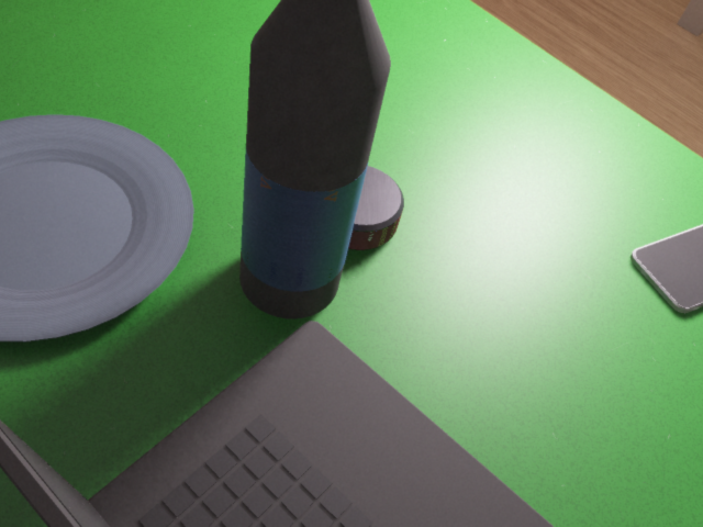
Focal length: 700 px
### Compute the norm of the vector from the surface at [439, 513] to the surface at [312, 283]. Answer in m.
Around 0.194m

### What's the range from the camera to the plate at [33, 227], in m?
Around 0.597m

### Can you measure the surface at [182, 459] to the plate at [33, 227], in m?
Around 0.258m

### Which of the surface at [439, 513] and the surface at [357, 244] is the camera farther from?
The surface at [357, 244]

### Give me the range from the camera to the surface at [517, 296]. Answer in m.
Around 0.638m

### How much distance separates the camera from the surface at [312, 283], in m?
Around 0.551m

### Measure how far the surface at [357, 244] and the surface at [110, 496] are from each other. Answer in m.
Around 0.295m

